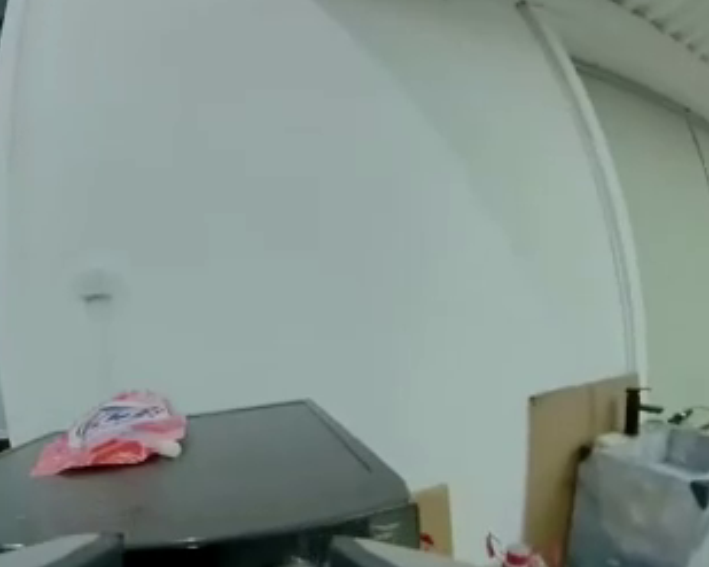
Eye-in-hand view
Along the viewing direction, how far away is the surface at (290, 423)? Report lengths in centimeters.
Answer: 49.9
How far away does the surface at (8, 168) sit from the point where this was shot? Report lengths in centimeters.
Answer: 78.2
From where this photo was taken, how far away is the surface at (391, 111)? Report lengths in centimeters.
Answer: 120.6
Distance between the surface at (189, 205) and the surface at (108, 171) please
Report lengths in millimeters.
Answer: 293
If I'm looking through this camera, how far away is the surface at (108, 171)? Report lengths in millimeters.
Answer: 894
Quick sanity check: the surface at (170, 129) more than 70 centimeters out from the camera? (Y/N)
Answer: Y
